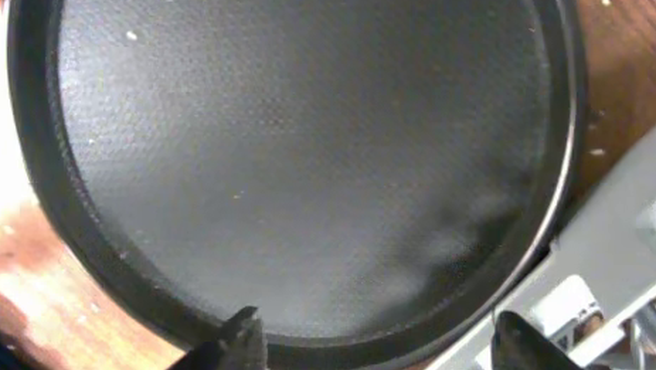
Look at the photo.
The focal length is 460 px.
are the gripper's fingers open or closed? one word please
open

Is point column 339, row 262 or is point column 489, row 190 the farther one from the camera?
Point column 339, row 262.

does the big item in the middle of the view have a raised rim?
yes, it has a raised rim around its edge.

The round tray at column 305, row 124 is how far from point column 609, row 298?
18.8 centimetres.

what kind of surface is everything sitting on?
a brown, wood-look surface

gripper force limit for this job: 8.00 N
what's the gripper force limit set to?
8.00 N

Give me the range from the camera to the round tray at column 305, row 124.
28.8 centimetres.

